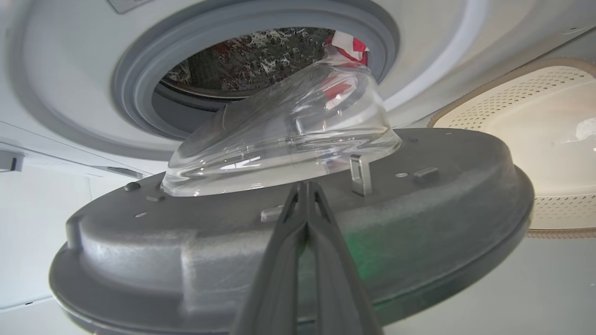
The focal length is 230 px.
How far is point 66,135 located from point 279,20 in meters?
0.272

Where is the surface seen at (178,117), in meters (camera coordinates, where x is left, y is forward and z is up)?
(0.174, 0.334, 0.095)

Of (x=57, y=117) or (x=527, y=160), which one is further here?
(x=527, y=160)

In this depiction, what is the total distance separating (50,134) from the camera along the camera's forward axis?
23.8 cm

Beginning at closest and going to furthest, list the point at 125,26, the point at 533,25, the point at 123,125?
the point at 125,26
the point at 533,25
the point at 123,125

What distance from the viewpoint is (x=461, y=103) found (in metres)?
0.356

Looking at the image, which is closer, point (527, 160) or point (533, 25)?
point (533, 25)

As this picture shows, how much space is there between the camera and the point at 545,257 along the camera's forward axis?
1.275 ft

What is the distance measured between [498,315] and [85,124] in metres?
0.796

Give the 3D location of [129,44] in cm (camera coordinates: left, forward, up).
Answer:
(12.7, 17.0, 10.4)

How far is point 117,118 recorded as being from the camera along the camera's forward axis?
0.263 meters

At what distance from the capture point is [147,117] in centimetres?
26.9

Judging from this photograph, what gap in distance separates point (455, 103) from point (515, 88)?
0.247ft

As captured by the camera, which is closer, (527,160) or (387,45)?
(387,45)

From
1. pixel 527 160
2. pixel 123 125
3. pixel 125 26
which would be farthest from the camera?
pixel 527 160

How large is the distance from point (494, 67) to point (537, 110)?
0.527ft

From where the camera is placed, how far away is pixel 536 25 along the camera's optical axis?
7.75 inches

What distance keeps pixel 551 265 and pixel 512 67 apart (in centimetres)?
35.4

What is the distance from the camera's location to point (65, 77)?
0.621 feet

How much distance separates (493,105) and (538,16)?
19.9cm

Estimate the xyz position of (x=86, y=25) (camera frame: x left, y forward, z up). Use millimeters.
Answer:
(143, 149, 106)

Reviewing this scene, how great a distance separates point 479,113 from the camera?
37.5cm

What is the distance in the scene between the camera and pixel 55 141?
0.252 m
